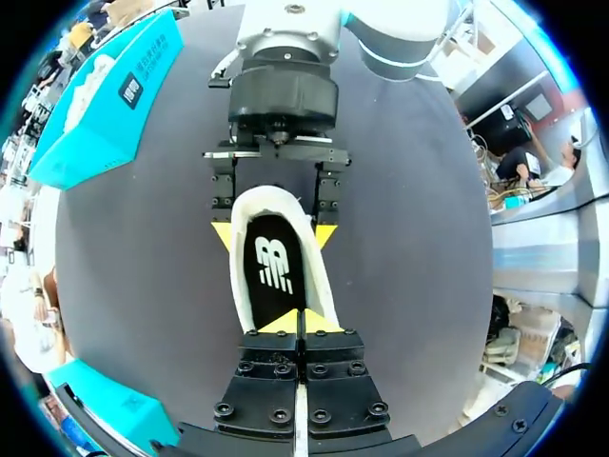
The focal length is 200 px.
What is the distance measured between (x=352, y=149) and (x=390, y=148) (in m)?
0.064

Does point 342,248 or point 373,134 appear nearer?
point 342,248

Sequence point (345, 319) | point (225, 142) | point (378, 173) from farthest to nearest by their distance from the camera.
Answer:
point (378, 173), point (345, 319), point (225, 142)

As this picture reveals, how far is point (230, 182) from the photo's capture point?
0.543 ft

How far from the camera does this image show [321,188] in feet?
0.581

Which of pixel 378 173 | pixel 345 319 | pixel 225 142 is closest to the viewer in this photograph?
pixel 225 142

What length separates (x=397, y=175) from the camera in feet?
0.843

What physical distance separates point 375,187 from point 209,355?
12.41 inches

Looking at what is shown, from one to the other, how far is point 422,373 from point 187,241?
408 millimetres

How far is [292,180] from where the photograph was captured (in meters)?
0.244

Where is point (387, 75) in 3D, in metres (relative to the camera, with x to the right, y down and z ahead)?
(0.168, -0.311, 0.280)

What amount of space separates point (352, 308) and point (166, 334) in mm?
257

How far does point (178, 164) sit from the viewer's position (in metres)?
0.233

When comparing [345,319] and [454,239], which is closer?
[345,319]

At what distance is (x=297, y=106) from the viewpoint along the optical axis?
0.087 meters

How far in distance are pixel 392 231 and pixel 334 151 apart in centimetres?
14.4

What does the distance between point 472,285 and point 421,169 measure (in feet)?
0.728

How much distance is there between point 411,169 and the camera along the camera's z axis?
261 mm

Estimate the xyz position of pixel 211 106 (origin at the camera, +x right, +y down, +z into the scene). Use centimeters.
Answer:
(-14.3, -20.0, 24.7)

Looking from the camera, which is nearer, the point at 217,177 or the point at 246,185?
the point at 217,177

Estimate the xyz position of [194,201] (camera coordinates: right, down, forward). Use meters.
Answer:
(-0.139, -0.041, 0.230)

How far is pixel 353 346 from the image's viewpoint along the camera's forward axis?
0.236 feet

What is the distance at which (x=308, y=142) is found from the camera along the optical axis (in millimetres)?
154
